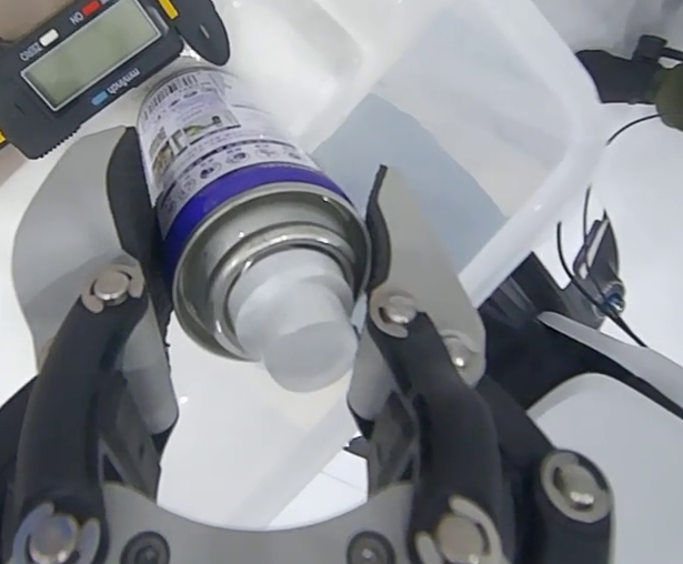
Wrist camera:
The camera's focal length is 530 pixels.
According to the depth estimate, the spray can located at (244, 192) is 10 cm from the camera.
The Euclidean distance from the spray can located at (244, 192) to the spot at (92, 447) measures 5 cm.
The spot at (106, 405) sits 8 cm from the camera.
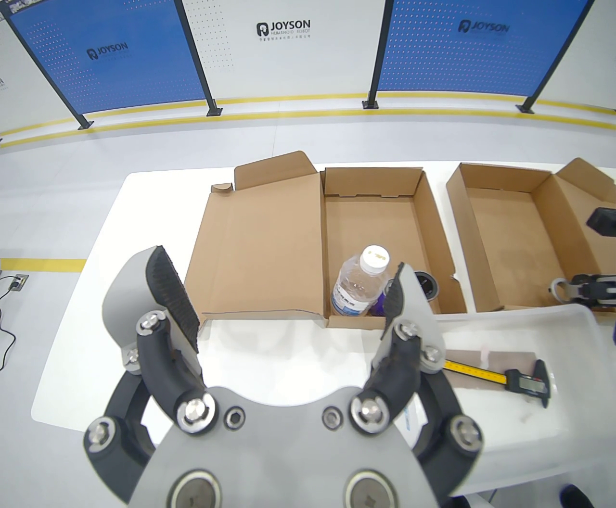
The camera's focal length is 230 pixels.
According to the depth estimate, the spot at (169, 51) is 180 cm from the camera.
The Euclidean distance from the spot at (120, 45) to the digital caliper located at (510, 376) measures 299 cm.
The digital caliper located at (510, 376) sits 33 cm from the camera.
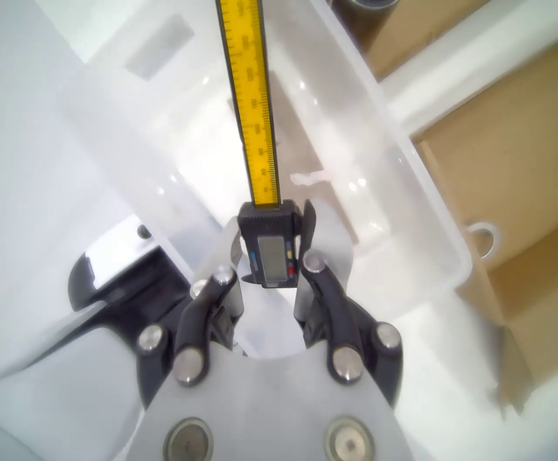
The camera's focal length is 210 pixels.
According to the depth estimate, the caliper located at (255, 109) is 9 cm from the camera.
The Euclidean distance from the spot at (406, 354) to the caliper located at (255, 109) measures 36 cm.
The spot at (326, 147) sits 23 cm from the camera.
